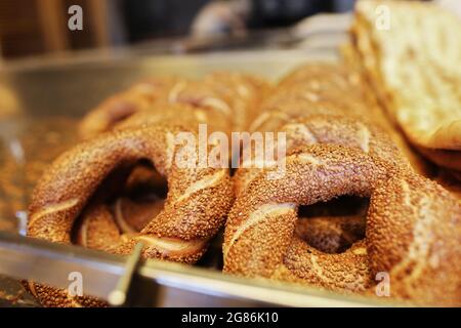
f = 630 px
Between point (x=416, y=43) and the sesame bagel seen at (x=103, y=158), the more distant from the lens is point (x=416, y=43).
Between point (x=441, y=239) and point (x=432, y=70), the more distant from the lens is point (x=432, y=70).
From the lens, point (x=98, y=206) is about 45.9 centimetres away.
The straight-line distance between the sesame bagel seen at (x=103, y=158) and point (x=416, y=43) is 32.1 centimetres.
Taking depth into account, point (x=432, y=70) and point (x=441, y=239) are 26.8 centimetres apart.
